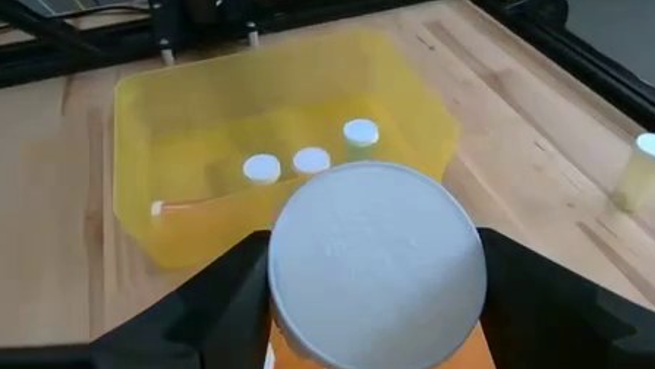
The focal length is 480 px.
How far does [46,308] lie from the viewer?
34.2 centimetres

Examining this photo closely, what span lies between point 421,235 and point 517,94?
0.455 meters

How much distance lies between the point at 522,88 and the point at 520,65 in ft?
0.161

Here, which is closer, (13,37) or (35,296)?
(35,296)

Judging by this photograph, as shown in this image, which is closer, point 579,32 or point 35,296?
point 35,296

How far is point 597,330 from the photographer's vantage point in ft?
0.206

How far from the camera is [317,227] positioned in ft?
0.315

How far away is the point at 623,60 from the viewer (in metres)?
2.226

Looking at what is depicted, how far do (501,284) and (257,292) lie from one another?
45 millimetres

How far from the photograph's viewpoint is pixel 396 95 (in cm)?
45.0

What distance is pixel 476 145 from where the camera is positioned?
1.464 ft

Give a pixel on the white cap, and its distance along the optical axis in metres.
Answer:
[377,265], 0.094 metres

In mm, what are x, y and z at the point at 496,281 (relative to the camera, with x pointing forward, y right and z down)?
(91, 32, 18)

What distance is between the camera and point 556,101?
48.9 cm

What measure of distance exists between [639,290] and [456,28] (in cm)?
39.4

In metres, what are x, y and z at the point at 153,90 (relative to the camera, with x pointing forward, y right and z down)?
(0.437, -0.159, -0.087)

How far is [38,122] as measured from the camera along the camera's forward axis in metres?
0.500

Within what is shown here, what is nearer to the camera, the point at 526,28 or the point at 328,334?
the point at 328,334
